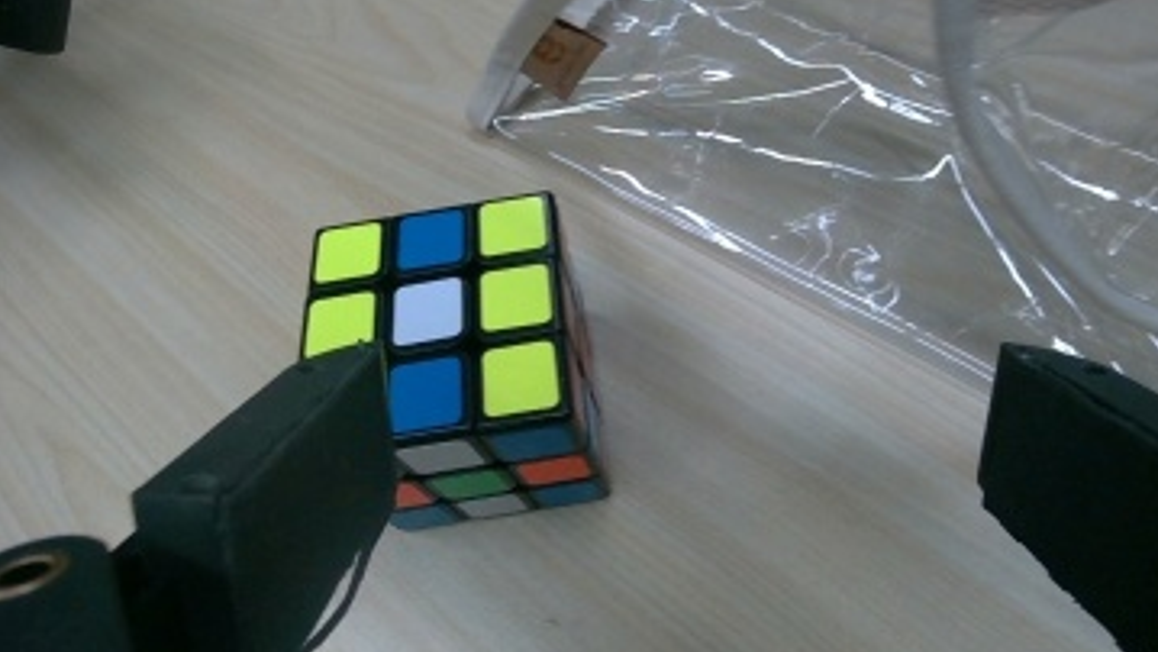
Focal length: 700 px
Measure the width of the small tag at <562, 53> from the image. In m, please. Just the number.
0.016
